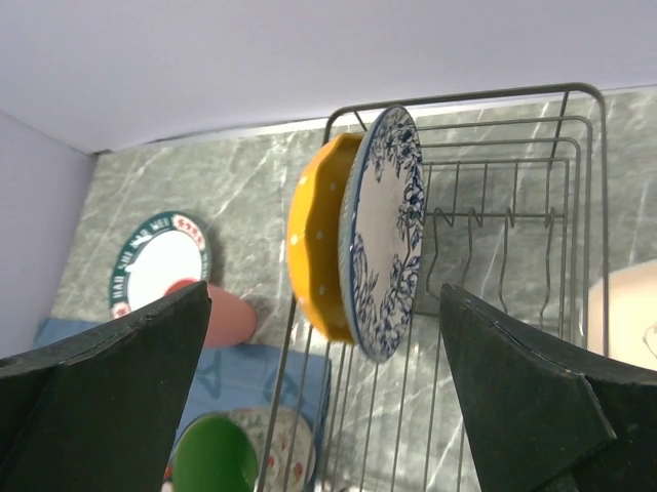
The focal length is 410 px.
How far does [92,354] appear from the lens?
0.082m

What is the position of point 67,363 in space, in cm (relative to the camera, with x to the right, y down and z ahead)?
(-5.1, 2.3, 7.6)

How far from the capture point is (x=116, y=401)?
8.9 cm

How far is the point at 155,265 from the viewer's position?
622 millimetres

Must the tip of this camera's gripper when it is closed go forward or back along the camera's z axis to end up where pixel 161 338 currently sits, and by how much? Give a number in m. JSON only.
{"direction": "back", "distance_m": 0.039}

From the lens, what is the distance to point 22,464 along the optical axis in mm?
66

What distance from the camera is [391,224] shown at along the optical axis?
394 millimetres

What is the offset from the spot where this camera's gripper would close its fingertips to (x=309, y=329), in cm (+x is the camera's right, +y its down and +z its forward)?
(-2.7, 8.4, 33.3)

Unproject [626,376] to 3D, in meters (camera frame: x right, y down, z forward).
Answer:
(0.047, 0.021, 0.064)

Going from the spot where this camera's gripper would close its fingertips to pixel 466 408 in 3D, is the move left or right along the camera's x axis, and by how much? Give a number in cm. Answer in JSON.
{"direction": "right", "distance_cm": 4.4}

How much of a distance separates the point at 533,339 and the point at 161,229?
2.059 feet

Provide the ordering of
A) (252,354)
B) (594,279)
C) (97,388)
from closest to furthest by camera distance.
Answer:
(97,388)
(594,279)
(252,354)

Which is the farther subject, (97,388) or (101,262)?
(101,262)

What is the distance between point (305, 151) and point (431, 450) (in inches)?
15.88

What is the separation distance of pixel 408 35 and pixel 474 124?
0.133 m

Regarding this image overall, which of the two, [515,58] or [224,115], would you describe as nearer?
[515,58]

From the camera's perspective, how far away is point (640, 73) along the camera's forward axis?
40.7cm

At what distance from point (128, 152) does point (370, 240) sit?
61.2cm

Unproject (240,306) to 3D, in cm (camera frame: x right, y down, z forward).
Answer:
(-11.6, 7.7, 49.2)

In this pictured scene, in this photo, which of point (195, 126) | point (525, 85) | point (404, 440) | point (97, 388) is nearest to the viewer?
point (97, 388)

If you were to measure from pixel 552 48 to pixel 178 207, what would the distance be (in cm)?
55.0

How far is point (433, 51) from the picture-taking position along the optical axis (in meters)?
0.425

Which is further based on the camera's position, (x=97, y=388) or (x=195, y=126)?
(x=195, y=126)

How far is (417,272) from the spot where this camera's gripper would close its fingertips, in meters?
0.307

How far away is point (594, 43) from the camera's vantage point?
381 millimetres

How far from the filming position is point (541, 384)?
0.074 m

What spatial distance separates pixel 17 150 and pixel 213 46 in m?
0.486
